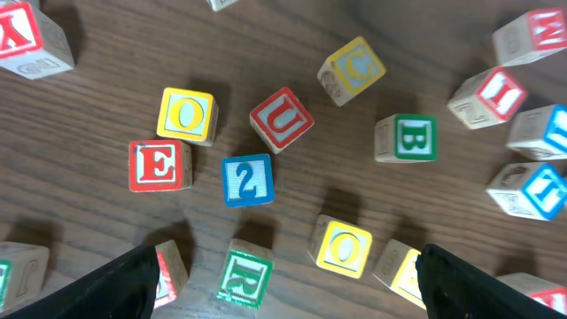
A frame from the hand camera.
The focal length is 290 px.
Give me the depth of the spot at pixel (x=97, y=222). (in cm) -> 19.0
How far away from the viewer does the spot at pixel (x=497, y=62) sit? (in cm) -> 23.1
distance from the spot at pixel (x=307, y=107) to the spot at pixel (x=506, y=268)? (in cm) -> 19.7
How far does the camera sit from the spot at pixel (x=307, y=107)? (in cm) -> 21.1
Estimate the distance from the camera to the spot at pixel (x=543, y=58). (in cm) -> 23.6
